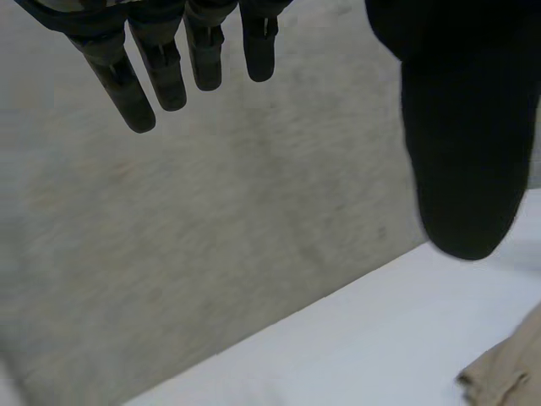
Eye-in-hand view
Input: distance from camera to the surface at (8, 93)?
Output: 56.8 cm.
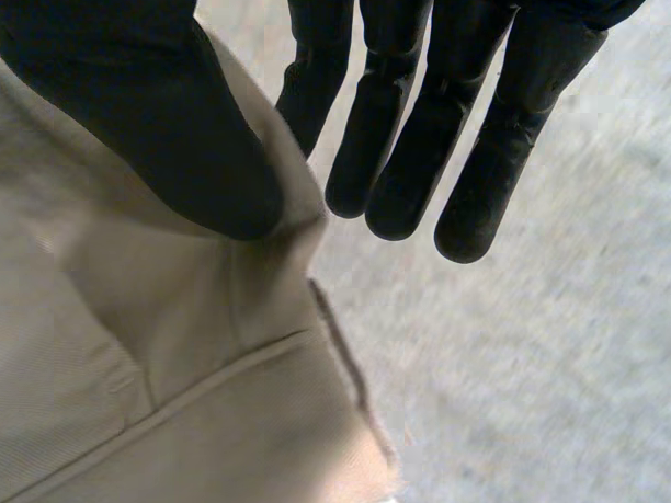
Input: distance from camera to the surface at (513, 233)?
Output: 58.2 cm.
